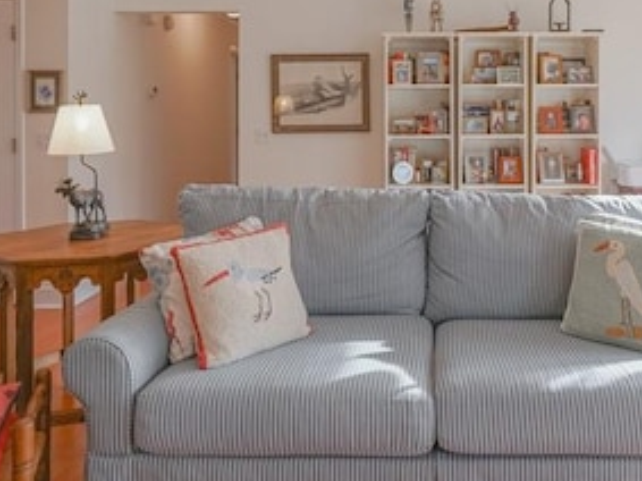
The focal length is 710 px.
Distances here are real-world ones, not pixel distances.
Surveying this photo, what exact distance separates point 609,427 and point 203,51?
554cm

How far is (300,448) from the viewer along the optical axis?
194 cm

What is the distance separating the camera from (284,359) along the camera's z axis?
2124 mm

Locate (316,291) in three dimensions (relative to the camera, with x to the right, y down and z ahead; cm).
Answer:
(0, 17, 256)

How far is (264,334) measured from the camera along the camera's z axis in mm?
2222

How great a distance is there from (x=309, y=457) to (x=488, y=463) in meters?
0.47

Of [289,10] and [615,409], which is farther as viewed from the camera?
[289,10]

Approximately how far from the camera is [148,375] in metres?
2.10

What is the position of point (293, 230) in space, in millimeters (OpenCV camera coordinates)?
(-80, -42, 2574)

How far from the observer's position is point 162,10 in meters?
5.15

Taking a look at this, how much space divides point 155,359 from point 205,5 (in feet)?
11.7

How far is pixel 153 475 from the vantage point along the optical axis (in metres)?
2.03

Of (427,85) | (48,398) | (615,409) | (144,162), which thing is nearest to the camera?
(615,409)

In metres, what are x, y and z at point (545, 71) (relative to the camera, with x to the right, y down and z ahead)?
(1.50, -1.13, 4.51)

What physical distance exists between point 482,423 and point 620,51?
3683mm

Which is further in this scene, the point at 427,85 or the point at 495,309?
the point at 427,85

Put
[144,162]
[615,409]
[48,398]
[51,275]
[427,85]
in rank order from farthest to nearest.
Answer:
[144,162] → [427,85] → [51,275] → [48,398] → [615,409]

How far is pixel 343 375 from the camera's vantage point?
197 centimetres

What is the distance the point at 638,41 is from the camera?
15.0 ft

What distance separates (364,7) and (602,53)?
1.70 metres

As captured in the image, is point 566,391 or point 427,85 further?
point 427,85

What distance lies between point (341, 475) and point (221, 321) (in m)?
0.55

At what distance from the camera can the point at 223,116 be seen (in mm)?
6716
